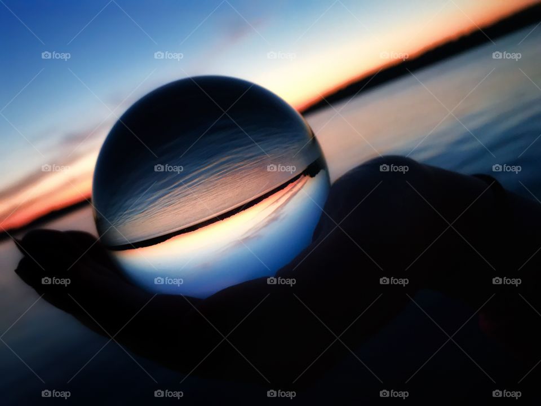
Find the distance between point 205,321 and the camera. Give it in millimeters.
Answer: 129 millimeters.
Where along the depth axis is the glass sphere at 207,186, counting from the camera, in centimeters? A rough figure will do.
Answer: 15 centimeters.
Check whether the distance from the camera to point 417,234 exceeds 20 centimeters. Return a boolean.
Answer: False
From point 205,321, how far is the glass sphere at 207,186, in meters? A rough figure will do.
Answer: 0.04 meters.
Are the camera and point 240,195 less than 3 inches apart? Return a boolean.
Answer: False
